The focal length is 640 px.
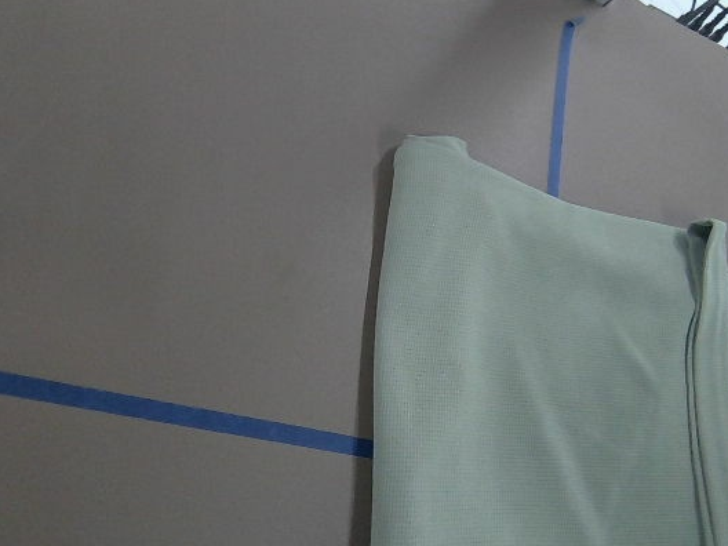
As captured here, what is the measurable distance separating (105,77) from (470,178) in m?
0.227

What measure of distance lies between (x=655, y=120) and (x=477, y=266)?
0.225m

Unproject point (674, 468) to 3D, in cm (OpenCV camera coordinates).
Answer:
(21.3, 13.4, 42.7)

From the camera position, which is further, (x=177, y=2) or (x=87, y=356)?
(x=177, y=2)

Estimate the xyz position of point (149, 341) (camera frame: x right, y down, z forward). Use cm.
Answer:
(-10.8, 3.4, 32.8)

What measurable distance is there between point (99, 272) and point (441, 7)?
0.968ft

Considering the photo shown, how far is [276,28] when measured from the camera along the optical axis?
402 mm

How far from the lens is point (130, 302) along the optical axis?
0.330 meters

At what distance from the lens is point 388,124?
41.5 cm

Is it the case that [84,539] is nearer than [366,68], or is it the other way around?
[84,539]

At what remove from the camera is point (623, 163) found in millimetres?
486

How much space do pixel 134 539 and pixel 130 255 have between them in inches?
5.44

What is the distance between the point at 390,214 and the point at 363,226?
0.78 inches

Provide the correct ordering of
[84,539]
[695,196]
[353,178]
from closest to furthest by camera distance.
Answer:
[84,539] → [353,178] → [695,196]

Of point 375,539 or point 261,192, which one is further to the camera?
point 261,192

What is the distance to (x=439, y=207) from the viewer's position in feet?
1.341

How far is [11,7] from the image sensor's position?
347mm

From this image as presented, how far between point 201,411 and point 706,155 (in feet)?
1.475

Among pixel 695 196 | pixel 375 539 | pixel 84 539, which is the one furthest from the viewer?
pixel 695 196

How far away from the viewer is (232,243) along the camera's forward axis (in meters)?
0.357

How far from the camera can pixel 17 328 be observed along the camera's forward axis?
309 mm

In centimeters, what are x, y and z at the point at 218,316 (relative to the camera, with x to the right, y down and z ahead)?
(-7.7, 2.3, 34.4)

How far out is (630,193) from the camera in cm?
48.0
